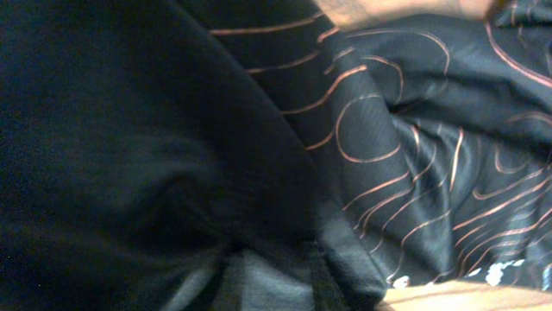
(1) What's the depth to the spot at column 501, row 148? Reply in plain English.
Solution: The camera is 165 mm from the spot at column 501, row 148.
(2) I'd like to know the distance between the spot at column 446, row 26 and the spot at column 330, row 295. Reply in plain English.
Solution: It's about 150 mm.
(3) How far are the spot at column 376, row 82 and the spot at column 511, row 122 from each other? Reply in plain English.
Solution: Around 104 mm, point to point.
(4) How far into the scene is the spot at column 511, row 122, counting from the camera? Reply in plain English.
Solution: It's 173 mm away.
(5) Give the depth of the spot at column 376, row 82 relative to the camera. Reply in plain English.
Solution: Close to 139 mm.
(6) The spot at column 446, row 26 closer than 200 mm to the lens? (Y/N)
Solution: Y
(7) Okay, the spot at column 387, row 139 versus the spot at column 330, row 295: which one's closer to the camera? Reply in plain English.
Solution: The spot at column 330, row 295 is nearer.
